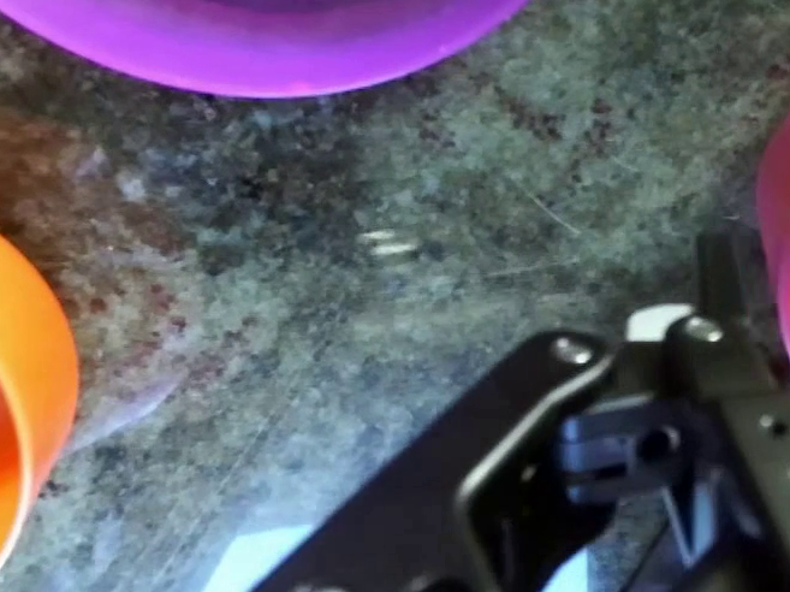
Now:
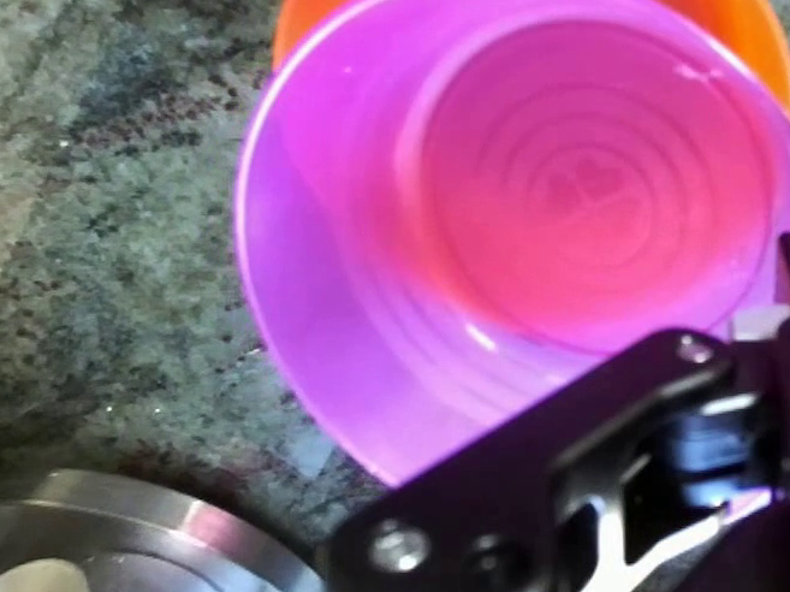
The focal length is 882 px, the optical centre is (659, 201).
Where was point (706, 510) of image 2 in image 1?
moved
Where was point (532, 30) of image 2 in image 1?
out of view
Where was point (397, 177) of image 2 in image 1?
out of view
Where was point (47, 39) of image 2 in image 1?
out of view
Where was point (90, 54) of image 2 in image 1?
out of view
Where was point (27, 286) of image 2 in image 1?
out of view
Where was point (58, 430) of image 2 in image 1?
out of view
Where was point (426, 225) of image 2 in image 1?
out of view
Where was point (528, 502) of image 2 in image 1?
on the gripper
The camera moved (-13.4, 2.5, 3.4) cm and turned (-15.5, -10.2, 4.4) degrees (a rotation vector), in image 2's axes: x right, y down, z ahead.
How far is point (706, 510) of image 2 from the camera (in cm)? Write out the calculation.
Match in image 1: it moved, so can't triangulate
Estimated depth ~ 12.3 cm
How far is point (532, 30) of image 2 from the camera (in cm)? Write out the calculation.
Match in image 1: out of view, so can't triangulate
Estimated depth ~ 18.1 cm
